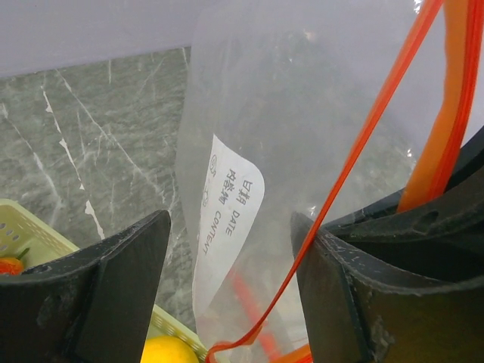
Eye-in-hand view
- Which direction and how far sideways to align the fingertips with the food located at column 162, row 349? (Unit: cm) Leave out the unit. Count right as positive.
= -7.3
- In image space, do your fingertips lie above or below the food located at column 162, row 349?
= above
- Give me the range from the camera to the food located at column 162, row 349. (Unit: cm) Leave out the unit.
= 26.9
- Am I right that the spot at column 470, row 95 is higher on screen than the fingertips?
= yes
